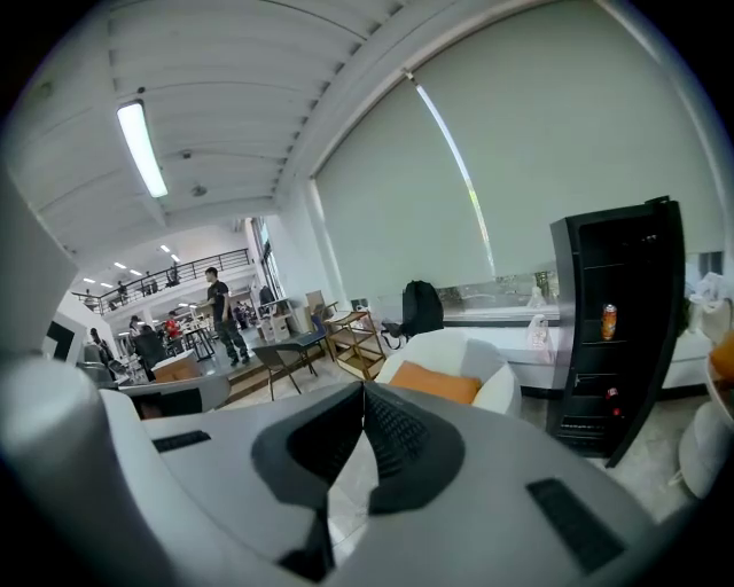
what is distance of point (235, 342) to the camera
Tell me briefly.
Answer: 2.30 m from the camera.
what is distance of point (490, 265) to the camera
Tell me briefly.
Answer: 1.01 m from the camera.
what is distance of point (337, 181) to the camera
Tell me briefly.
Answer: 1.75 m from the camera.
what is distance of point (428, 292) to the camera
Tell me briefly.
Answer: 1.32 m from the camera.
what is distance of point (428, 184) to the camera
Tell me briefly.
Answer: 1.11 m from the camera.
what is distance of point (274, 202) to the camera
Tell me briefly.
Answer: 2.65 m from the camera.
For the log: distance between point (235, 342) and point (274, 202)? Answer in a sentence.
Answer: I'd say 2.46 m.
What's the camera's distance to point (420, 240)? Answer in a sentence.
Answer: That's 1.32 m.
